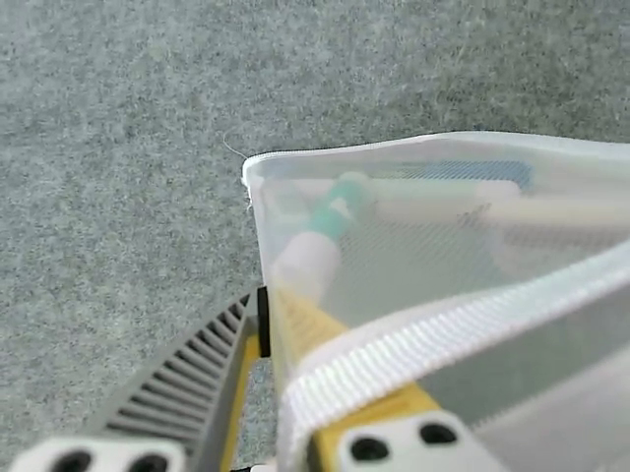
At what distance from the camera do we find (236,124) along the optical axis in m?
0.26

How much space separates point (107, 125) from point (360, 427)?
0.24 m

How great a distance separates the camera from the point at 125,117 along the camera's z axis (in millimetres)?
262

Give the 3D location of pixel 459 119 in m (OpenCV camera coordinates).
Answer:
(0.092, -0.066, 0.266)

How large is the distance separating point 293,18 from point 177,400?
0.776ft

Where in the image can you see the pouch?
(413,247)

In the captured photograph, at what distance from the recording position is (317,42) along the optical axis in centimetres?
26.3

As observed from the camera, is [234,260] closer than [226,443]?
No

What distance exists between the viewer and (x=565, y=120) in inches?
10.56

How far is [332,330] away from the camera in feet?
0.32

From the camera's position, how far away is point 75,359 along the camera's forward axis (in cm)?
26.6

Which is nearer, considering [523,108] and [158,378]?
[158,378]

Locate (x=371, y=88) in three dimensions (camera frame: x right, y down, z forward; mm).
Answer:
(40, -84, 264)

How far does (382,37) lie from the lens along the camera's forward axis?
0.26 m

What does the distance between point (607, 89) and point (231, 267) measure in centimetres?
24.9

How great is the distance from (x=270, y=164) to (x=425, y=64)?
10.9 centimetres

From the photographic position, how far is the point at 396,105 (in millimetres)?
265

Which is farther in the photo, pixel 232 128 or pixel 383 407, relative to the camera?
pixel 232 128
